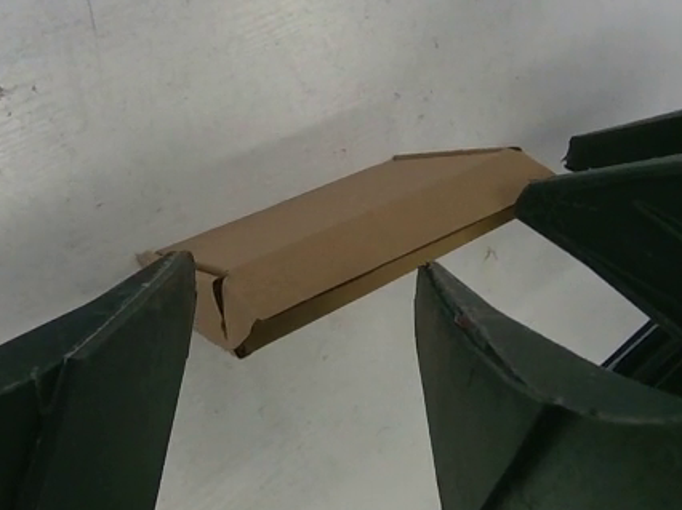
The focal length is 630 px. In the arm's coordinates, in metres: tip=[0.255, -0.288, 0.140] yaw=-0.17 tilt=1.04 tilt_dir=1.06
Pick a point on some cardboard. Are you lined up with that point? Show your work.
Cardboard: pixel (285, 264)
Going straight down, the gripper lands at: (230, 262)
Error right in the image ≈ 0.014 m
Error up in the image ≈ 0.000 m
Image right, in the arm's axes = (cos(yaw), sin(yaw)) = (cos(-0.17), sin(-0.17)) = (0.986, -0.169)
Image up, in the arm's axes = (-sin(yaw), cos(yaw)) = (0.169, 0.986)
Move = error right × image right + error up × image up = 0.014 × (0.986, -0.169) + 0.000 × (0.169, 0.986) = (0.014, -0.002) m
New position = tip + move = (0.255, -0.288) + (0.014, -0.002) = (0.269, -0.290) m
Length of the move = √(0.014² + (-0.002)²) = 0.014 m
Lined up (within 0.02 m)? 0.014 < 0.02, so yes
